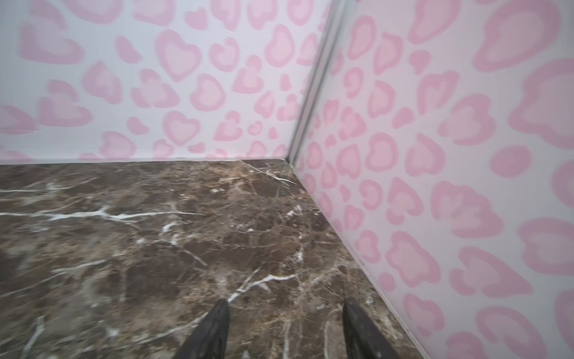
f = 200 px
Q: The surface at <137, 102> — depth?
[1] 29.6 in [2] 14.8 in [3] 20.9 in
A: 2
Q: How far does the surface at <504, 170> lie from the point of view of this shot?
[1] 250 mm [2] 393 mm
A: 1
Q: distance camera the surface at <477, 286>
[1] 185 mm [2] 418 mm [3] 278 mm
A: 3
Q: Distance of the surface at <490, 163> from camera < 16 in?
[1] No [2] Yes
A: 2
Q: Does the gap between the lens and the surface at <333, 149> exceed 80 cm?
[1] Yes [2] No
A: 2
